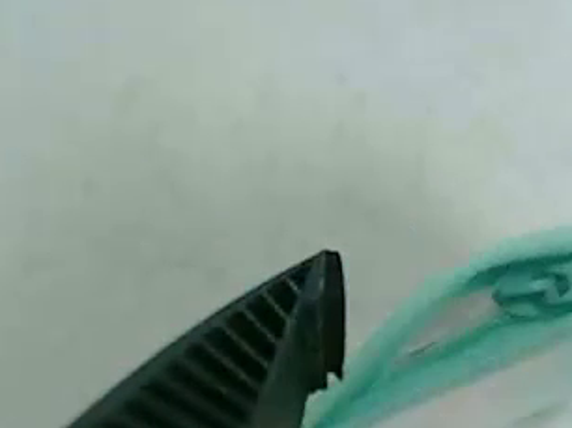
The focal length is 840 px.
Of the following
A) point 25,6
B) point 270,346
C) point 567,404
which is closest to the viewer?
point 270,346

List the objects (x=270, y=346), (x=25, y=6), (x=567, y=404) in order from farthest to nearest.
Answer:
(x=25, y=6), (x=567, y=404), (x=270, y=346)

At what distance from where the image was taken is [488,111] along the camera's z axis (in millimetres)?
375

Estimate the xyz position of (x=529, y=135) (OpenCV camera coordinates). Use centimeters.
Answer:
(10.9, -3.5, 36.7)

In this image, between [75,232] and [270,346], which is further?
[75,232]

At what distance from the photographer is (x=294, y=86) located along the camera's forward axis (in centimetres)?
40.3

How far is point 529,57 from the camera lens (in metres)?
0.377

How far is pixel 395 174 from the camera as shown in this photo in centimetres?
37.7

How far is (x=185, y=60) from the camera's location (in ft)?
1.385

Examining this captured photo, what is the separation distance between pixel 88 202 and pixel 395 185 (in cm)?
14.5

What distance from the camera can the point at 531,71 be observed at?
37.5cm

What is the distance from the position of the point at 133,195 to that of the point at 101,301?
50mm

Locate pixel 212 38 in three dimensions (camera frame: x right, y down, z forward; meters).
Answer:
(-0.037, -0.088, 0.422)

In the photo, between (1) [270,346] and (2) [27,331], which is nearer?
(1) [270,346]

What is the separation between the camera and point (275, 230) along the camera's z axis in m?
0.384

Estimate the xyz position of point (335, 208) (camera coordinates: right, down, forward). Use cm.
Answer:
(2.2, -0.2, 38.0)

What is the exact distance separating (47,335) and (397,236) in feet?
0.529

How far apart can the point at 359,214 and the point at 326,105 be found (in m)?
0.057

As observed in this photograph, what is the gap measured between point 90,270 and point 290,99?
11.9cm

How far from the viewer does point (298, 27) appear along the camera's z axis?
0.412 meters

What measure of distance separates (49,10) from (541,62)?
254 mm

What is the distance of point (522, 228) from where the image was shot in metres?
0.356
